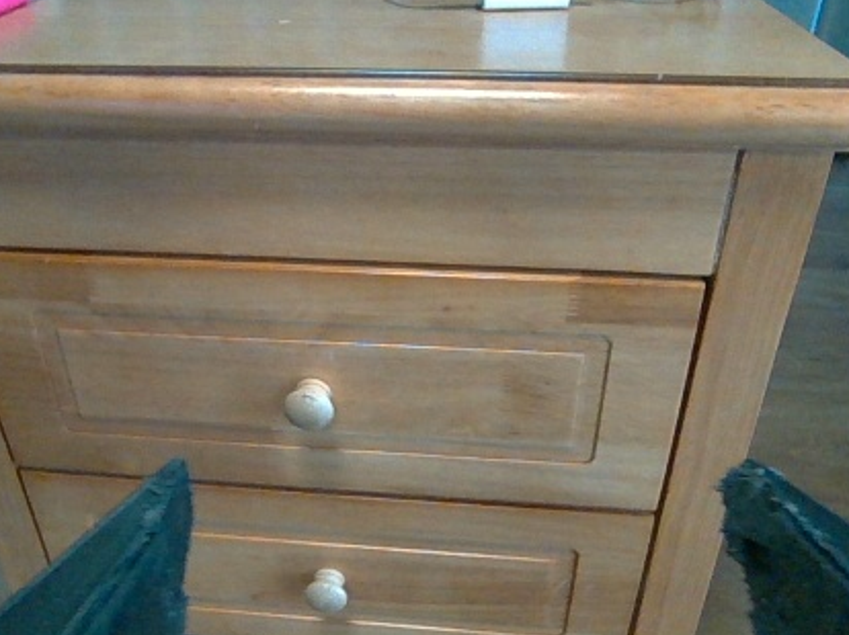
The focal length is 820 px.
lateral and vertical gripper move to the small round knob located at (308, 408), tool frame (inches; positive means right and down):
[-1.8, 7.7]
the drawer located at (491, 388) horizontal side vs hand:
right
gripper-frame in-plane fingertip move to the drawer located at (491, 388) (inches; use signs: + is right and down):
[1.9, 7.2]
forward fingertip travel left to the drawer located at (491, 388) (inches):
10.4
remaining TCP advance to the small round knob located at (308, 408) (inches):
10.4
